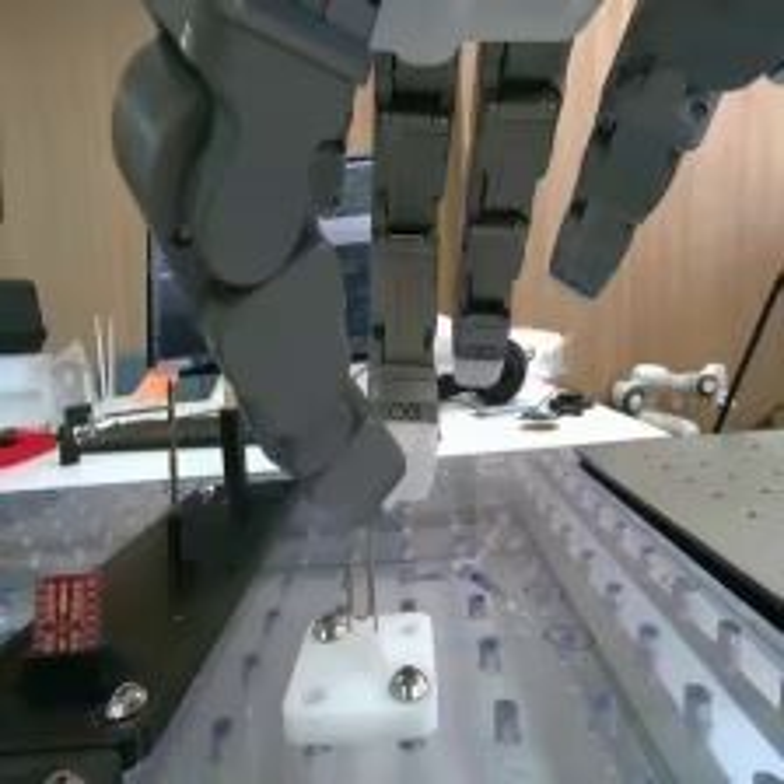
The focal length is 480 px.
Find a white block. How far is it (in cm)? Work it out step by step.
Location: (372, 701)
Opposite edges: (352, 634), (364, 741)
Span in the image = √((364 - 352)² + (741 - 634)²) = 108 px
Real span ≈ 2.7 cm
Distance from the camera = focal length · real span / span in the image = 480 · 2.7 / 108 = 12.0 cm
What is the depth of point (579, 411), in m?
0.79
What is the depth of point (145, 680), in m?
0.13
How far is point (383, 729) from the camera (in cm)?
11.8
